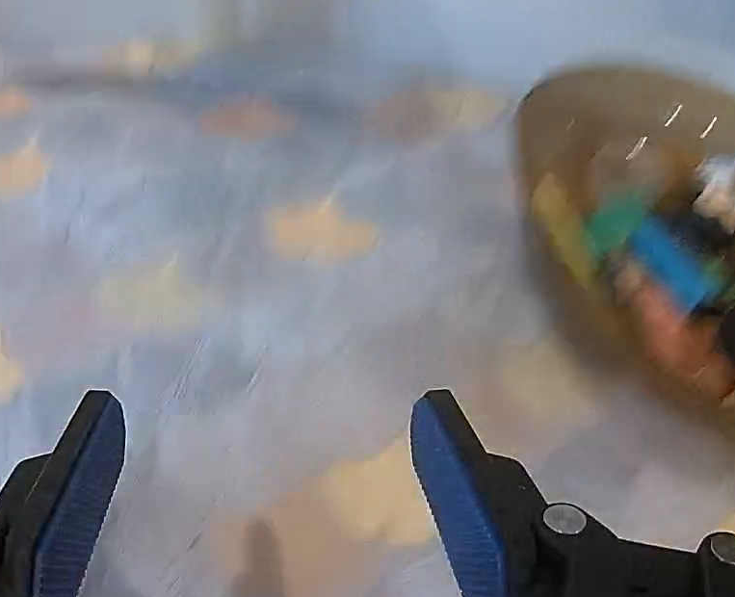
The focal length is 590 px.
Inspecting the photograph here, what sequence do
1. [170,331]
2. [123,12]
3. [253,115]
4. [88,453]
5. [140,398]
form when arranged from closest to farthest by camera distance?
[88,453] < [140,398] < [170,331] < [253,115] < [123,12]

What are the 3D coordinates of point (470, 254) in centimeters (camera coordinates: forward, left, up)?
(30.8, -5.4, 2.2)

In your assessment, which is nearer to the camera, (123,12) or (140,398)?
(140,398)

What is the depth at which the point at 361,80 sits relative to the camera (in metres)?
0.354

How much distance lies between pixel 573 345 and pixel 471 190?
0.115 meters

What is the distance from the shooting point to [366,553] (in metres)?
0.201

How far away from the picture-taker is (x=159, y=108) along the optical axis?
0.338 m

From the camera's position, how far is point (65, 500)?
76 millimetres

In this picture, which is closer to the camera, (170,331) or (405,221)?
(170,331)

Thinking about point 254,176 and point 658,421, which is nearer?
point 658,421

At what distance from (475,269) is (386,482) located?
12.6cm

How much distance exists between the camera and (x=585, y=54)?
1.283 ft

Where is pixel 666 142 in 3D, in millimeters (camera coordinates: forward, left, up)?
(335, -193, 92)

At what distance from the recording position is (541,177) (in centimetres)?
27.3

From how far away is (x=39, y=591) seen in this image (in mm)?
60

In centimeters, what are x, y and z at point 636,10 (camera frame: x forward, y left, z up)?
(35.8, -20.1, 19.6)

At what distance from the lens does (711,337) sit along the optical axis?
0.251 m

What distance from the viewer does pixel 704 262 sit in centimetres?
29.8

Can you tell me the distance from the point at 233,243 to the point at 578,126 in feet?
0.676

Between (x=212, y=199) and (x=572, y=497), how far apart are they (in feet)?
0.747

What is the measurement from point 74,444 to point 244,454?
5.46 inches

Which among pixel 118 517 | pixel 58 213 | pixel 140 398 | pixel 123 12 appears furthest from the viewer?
pixel 123 12

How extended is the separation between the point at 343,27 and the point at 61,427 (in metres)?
0.334
